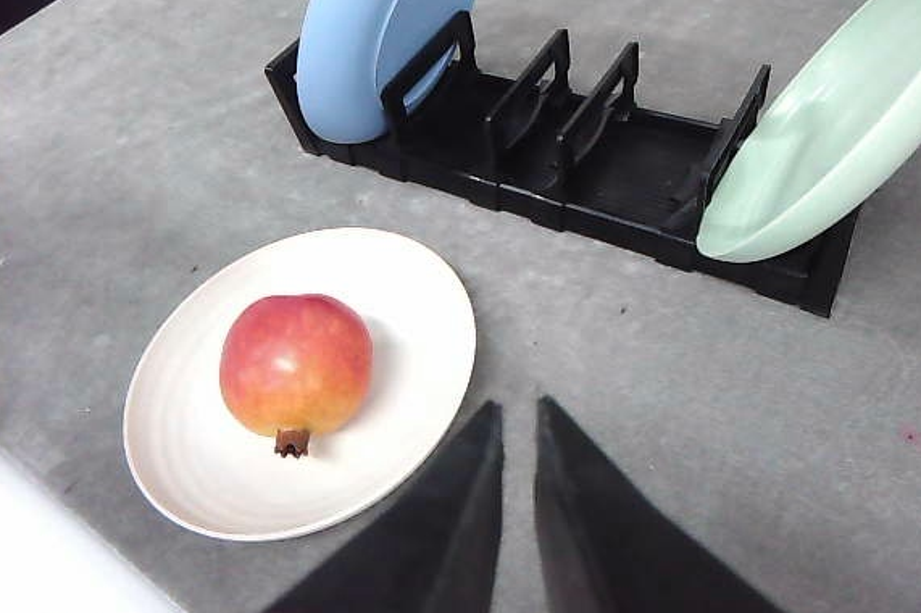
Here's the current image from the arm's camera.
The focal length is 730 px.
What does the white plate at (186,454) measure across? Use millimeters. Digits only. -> 200
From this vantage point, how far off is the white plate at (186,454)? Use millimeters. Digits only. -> 405
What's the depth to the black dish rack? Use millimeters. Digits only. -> 510
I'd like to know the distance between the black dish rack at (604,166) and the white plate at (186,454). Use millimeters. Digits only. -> 315
